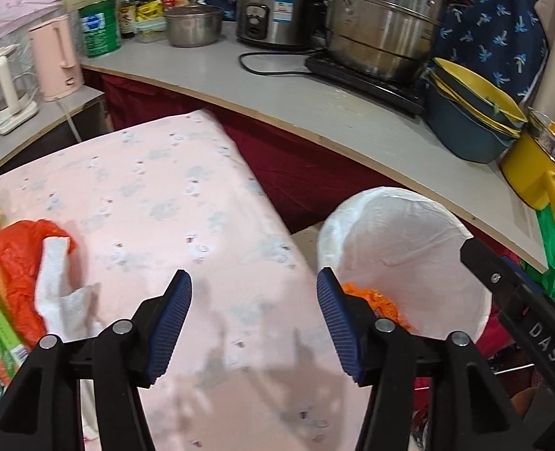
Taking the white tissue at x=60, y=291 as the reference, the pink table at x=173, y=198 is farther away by 13.6cm.
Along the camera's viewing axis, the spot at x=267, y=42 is 62.3cm out.
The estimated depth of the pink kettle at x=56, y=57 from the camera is 43.8cm.
